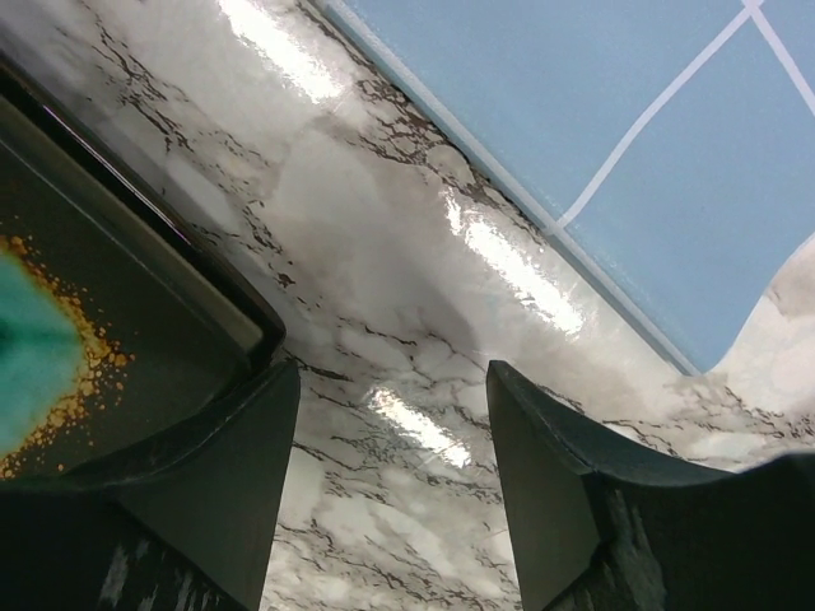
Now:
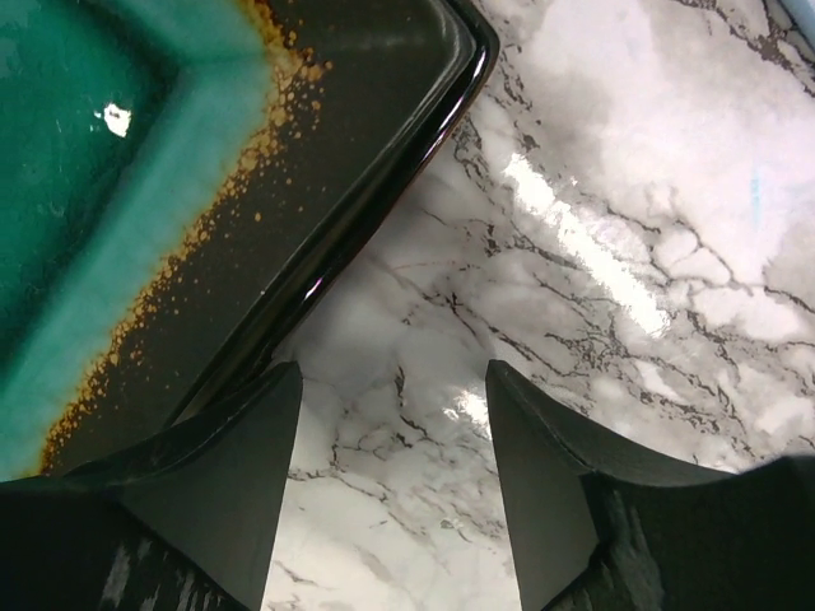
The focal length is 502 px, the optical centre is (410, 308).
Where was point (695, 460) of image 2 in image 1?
[487, 527]
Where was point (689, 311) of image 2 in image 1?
[455, 406]
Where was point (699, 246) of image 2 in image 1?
[453, 353]
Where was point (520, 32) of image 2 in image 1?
[259, 190]
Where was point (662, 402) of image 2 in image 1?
[448, 483]
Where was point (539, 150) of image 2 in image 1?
[295, 286]
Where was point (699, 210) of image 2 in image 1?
[447, 323]
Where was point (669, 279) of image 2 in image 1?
[432, 381]
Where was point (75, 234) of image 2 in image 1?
out of view
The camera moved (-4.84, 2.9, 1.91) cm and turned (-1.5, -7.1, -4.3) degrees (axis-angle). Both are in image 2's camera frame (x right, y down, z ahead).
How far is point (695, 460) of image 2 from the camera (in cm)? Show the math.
Match in image 1: (487, 527)
Lens distortion: small
With the camera's turn undone = (487, 527) rotated by (1.5, 7.1, 4.3) degrees = (534, 524)
Shift in x = 534 − 695 = -161 px
Pixels from centre = 534 − 410 = 124 px
Depth = (focal length × move right − pixels from centre × move ahead) ÷ shift = (502 × (-4.84) − 124 × 1.91) ÷ (-161) = (-2429.68 − 236.84) ÷ (-161) = -2666.52 ÷ (-161) = 16.6 cm
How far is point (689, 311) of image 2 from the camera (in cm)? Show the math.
Match in image 1: (455, 406)
Lens distortion: small
With the camera's turn undone = (455, 406) rotated by (1.5, 7.1, 4.3) degrees = (511, 400)
Shift in x = 511 − 689 = -178 px
Pixels from centre = 511 − 410 = 101 px
Depth = (focal length × move right − pixels from centre × move ahead) ÷ shift = (502 × (-4.84) − 101 × 1.91) ÷ (-178) = (-2429.68 − 192.91) ÷ (-178) = -2622.59 ÷ (-178) = 14.7 cm
